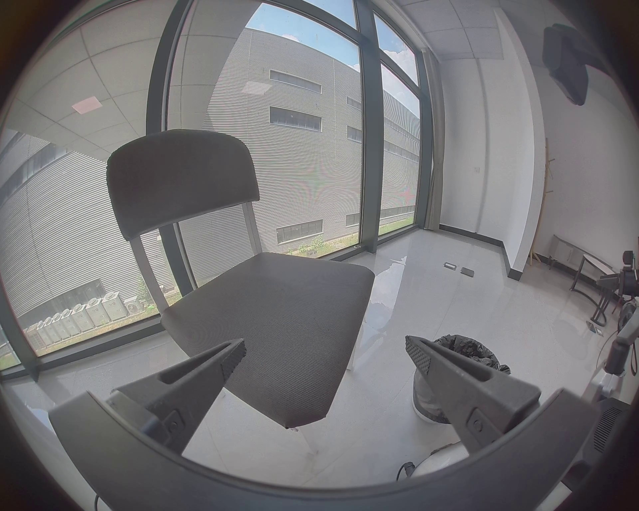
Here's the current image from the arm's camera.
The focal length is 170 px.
Seen from the camera, the surface at <457, 215> lies at a depth of 7 feet.
The camera sees the surface at <306, 213> at a depth of 4 feet.
The estimated distance from the surface at <441, 252> to the surface at <457, 215> is 4 feet.
The camera sees the surface at <447, 236> at a depth of 7 feet.
